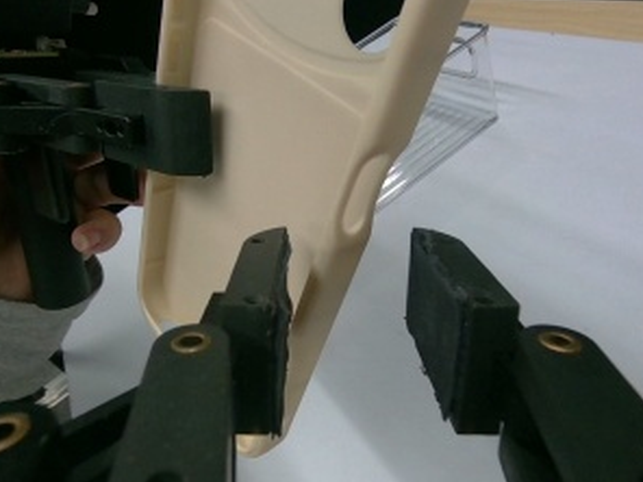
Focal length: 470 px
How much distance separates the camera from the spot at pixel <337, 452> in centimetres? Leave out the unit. 22.9
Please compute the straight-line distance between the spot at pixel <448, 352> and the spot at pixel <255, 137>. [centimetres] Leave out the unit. 7.3
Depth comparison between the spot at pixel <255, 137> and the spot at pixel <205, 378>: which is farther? spot at pixel <255, 137>
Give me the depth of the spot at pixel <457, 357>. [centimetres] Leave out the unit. 7.4
